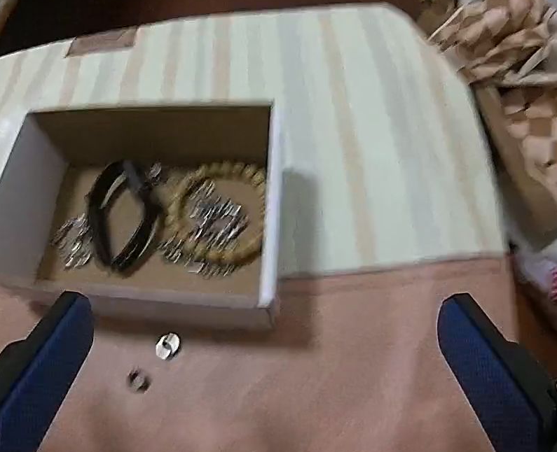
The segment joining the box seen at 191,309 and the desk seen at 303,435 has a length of 10.0 cm.
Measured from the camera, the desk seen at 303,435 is 22.8 cm away.
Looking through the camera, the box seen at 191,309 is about 20.8 cm away.
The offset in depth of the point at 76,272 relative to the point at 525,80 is -31.5 cm.
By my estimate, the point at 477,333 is 9.1 cm from the camera.
